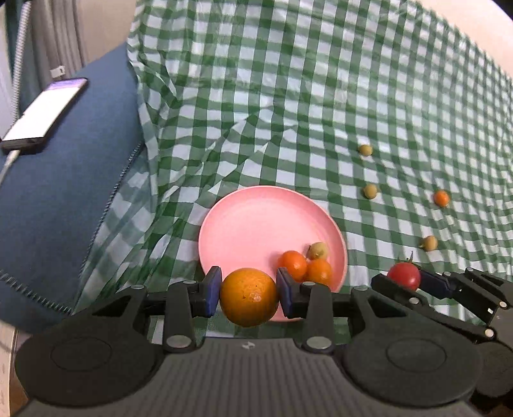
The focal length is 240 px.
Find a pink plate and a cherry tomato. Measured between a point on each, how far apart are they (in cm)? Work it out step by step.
Pink plate: at (260, 222), depth ~ 34.3 cm
Cherry tomato: at (405, 274), depth ~ 15.4 cm
Difference in the image plane ~ 11.2 cm
Depth difference = 34.3 - 15.4 = 18.9 cm
Straight-line distance = sqrt(difference in the image plane**2 + depth difference**2) = sqrt(11.2**2 + 18.9**2) = 22.0 cm
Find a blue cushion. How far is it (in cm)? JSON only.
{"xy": [56, 193], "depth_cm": 18.5}
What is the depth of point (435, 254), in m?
0.342
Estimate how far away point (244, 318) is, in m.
0.116
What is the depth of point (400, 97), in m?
0.503
